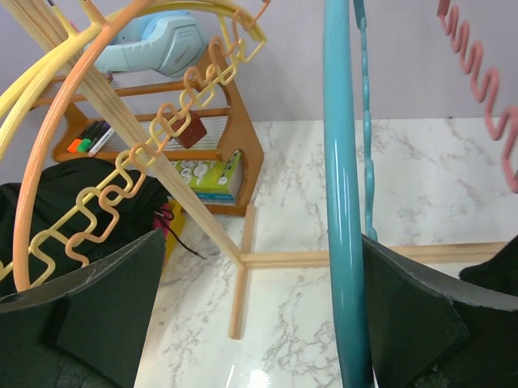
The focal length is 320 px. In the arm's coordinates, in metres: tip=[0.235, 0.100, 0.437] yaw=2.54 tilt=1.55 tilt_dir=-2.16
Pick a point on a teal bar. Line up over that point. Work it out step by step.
Teal bar: at (350, 315)
Going straight down, the gripper lands at: (344, 382)
Error right in the picture: about 0.038 m
Error up in the picture: about -0.044 m (measured in the arm's xy plane; from this camera angle, the point appears above the landing spot)
Picture right, in the arm's axes = (cos(yaw), sin(yaw)) = (cos(2.54), sin(2.54)) = (-0.824, 0.566)
Picture up, in the arm's axes = (-sin(yaw), cos(yaw)) = (-0.566, -0.824)
Move = error right * picture right + error up * picture up = 0.038 * (-0.824, 0.566) + (-0.044) * (-0.566, -0.824) = (-0.006, 0.058) m
New position = tip + move = (0.235, 0.100) + (-0.006, 0.058) = (0.229, 0.158) m
Length of the move = sqrt((-0.006)^2 + 0.058^2) = 0.058 m
Lined up already (within 0.02 m)? 0.058 >= 0.02, so no
